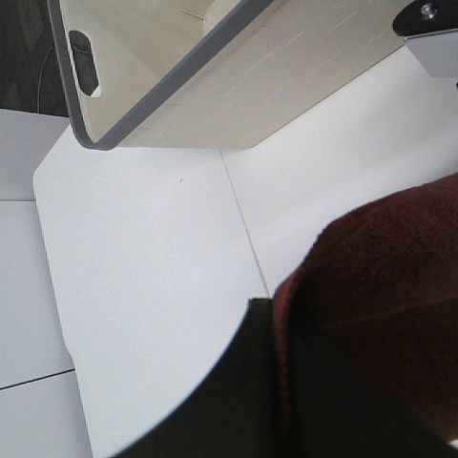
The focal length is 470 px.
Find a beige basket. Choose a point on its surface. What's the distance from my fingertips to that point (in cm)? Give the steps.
Where the fingertips would meet: pixel (272, 332), depth ≈ 12.1 cm
Beige basket: pixel (199, 73), depth ≈ 38.1 cm
Forward = object depth − fingertip depth = 38.1 − 12.1 = 26.0 cm
Right of the fingertips ≈ -5.9 cm
Down from the fingertips ≈ -14.0 cm
Distance = √(forward² + right² + down²) = √(26.0² + (-5.9)² + (-14.0)²) = 30.1 cm
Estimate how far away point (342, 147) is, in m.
0.51
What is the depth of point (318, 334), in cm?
9.6
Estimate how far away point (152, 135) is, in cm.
46.5
